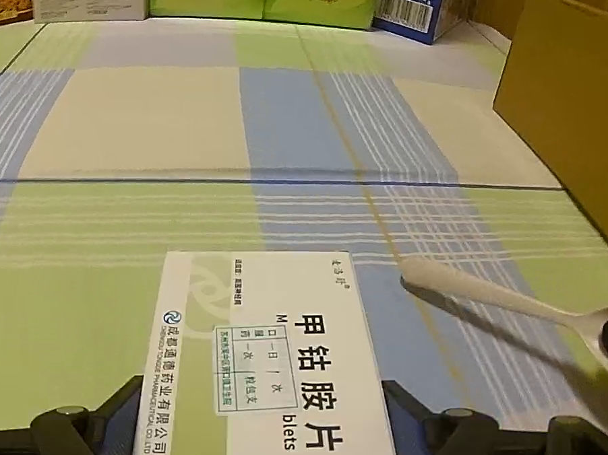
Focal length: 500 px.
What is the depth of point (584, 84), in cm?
30.2
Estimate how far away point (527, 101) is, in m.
0.38
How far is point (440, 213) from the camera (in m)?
0.30
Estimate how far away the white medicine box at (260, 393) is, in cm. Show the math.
Physical size ≈ 6.6 cm
Endpoints: (143, 392), (383, 395)
Size in pixels = sqrt((383 - 143)^2 + (395 - 392)^2) = 240 px
Distance = focal length * physical size / size in pixels = 500 * 6.6 / 240 = 13.8 cm
